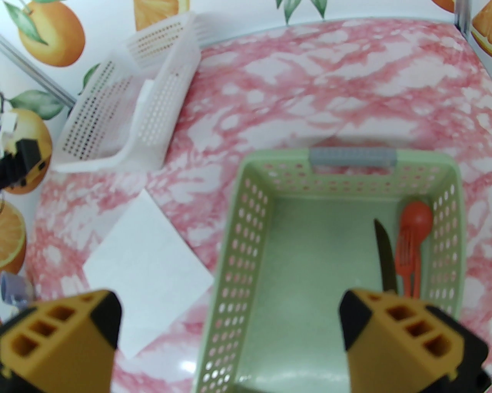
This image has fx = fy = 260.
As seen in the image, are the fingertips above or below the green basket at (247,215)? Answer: Below
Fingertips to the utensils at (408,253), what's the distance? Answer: Approx. 21.0 centimetres
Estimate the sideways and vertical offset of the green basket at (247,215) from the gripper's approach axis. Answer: 1.4 centimetres to the right, then 5.5 centimetres down
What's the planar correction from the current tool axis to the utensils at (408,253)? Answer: 17.7 centimetres to the right, then 6.9 centimetres down
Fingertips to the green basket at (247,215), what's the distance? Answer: Approx. 16.0 centimetres
